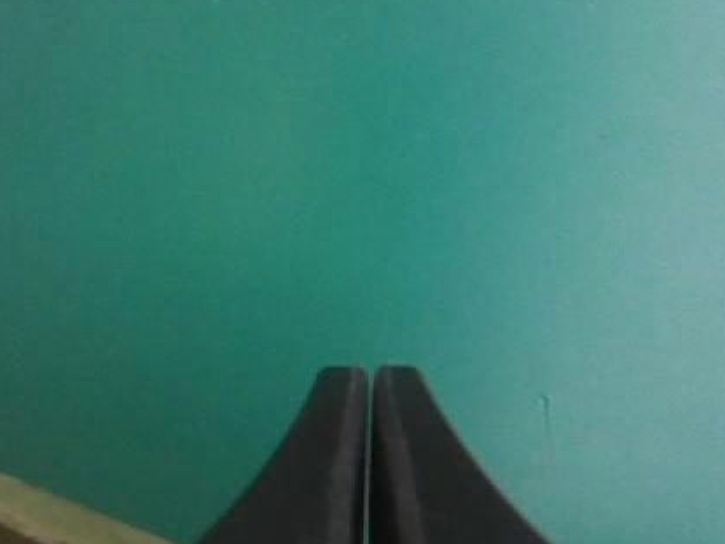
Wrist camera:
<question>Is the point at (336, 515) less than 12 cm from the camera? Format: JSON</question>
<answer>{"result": true}</answer>
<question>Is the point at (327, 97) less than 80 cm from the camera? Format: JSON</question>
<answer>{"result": true}</answer>
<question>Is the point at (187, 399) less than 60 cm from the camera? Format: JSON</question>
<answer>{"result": true}</answer>
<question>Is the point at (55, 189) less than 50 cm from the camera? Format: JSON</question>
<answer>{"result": true}</answer>
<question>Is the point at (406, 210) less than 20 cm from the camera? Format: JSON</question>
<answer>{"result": false}</answer>
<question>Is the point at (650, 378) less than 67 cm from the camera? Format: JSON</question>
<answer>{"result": true}</answer>
